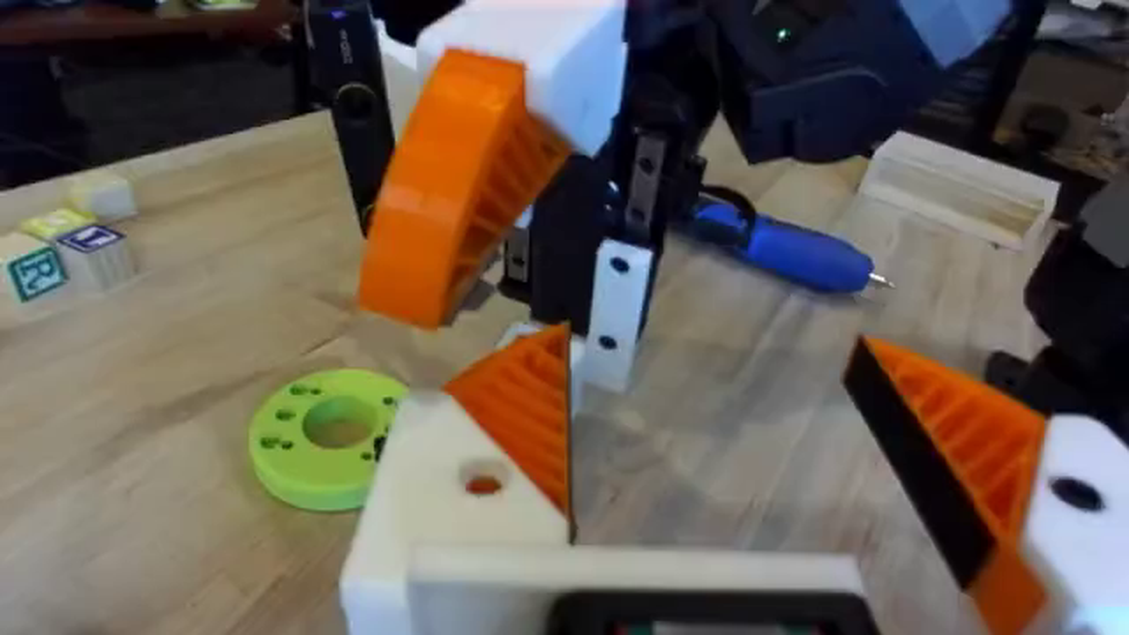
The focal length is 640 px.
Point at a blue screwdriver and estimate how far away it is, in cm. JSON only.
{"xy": [814, 258], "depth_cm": 54.0}
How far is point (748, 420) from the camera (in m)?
0.410
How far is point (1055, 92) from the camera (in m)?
1.531
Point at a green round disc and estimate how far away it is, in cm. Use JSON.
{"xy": [323, 420], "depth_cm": 35.1}
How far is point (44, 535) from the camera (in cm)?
28.6
